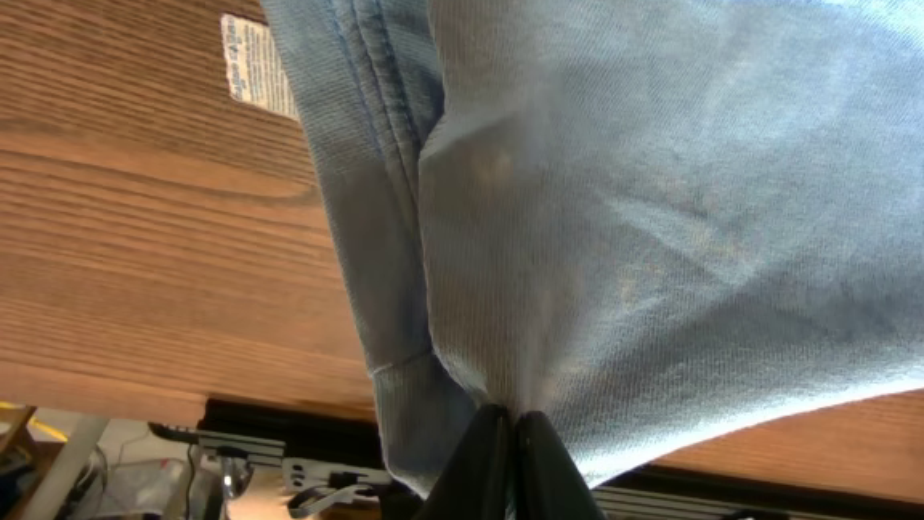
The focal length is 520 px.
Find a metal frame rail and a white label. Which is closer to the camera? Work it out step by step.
Metal frame rail: at (273, 446), depth ≈ 31.6 cm
White label: at (249, 61), depth ≈ 14.4 cm
Depths: 14.4 < 31.6
Closer to the camera: white label
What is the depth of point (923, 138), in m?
0.151
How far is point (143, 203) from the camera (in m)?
0.188
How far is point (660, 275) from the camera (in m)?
0.157
